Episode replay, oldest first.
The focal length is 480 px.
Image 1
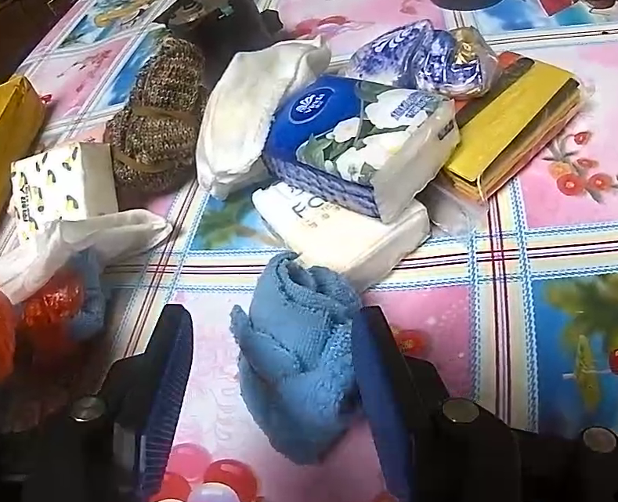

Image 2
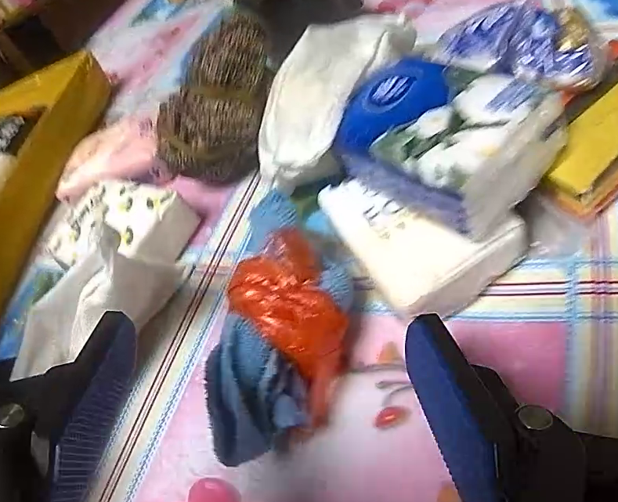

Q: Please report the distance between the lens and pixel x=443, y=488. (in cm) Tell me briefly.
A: 11.9 cm, roughly.
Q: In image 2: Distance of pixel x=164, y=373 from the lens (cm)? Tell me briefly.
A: 18.1 cm.
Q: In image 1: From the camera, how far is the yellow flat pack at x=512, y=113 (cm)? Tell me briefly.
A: Depth: 18.9 cm.
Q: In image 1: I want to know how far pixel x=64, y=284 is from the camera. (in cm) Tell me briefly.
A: Estimated at 19.7 cm.
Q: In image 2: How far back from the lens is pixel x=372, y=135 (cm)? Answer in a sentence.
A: It's about 15.6 cm away.
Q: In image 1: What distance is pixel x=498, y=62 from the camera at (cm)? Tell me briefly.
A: About 20.0 cm from the camera.
